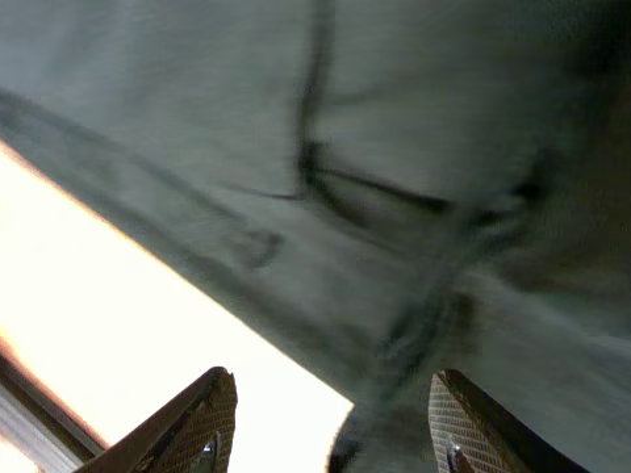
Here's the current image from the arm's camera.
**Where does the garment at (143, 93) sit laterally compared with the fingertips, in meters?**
Left by 0.081 meters

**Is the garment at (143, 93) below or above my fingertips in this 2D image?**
Above

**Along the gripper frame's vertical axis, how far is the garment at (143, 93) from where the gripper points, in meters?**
Up by 0.051 meters

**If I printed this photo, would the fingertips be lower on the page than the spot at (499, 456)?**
No

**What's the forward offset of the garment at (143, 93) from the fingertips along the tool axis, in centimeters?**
Around 11.7 centimeters

